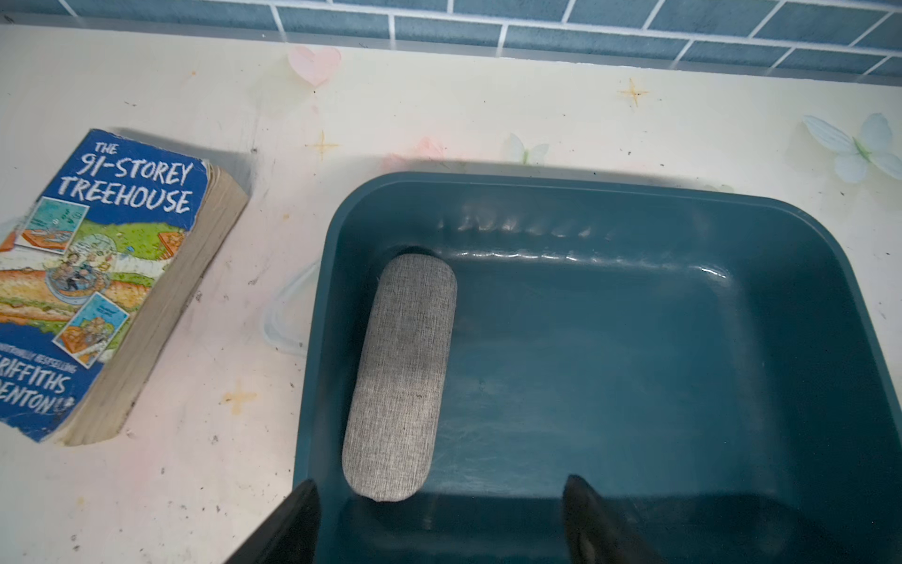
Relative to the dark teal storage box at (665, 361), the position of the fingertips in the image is lower.
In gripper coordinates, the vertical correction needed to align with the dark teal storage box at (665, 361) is 6.9 cm down.
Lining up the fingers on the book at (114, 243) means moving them 23.8 cm left and 1.9 cm up.
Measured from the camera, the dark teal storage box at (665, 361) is 25.6 cm away.
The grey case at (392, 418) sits 11.0 cm from the gripper's fingertips.
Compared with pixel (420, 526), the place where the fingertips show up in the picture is higher.
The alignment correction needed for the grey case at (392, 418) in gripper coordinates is 3.1 cm left and 6.4 cm down.
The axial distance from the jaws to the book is 16.1 cm.
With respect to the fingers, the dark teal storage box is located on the right.
